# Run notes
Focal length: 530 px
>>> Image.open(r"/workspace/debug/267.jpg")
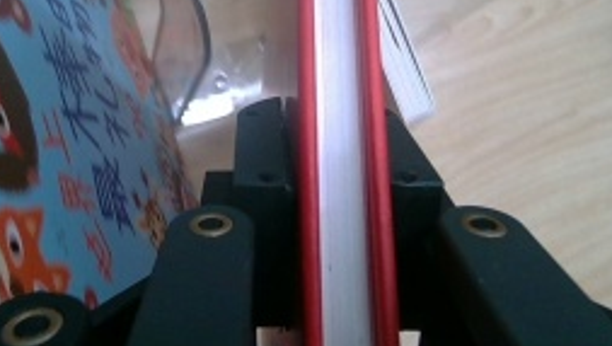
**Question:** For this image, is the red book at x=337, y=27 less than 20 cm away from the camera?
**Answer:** yes

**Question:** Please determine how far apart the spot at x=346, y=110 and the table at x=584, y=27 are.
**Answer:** about 48.5 cm

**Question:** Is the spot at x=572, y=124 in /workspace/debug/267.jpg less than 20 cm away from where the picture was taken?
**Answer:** no

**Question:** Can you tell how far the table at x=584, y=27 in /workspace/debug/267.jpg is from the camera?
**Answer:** about 48.2 cm

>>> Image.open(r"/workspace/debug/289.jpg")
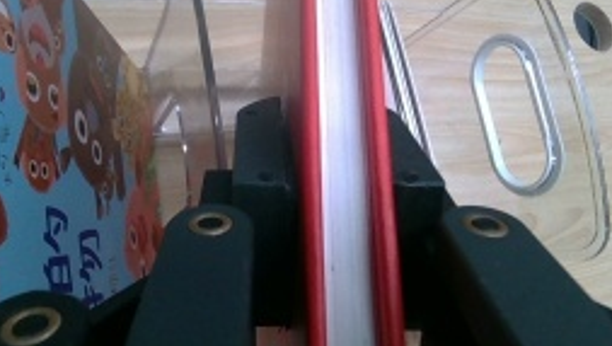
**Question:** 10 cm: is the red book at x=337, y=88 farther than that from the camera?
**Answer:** no

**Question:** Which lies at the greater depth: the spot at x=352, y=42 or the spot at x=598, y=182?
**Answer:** the spot at x=598, y=182

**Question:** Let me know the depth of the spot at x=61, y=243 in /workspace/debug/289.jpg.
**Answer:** about 14.6 cm

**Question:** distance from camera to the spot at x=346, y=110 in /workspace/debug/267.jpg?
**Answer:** about 8.0 cm

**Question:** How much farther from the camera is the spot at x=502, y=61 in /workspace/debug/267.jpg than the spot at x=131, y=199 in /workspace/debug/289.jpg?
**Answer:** 21.2 cm

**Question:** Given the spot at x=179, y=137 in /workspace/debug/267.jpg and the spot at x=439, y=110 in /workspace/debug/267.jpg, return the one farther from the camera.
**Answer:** the spot at x=439, y=110 in /workspace/debug/267.jpg

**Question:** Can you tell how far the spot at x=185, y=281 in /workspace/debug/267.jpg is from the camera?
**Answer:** about 6.3 cm

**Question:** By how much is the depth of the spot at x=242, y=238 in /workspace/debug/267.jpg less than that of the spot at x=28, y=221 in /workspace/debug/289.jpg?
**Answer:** 5.4 cm

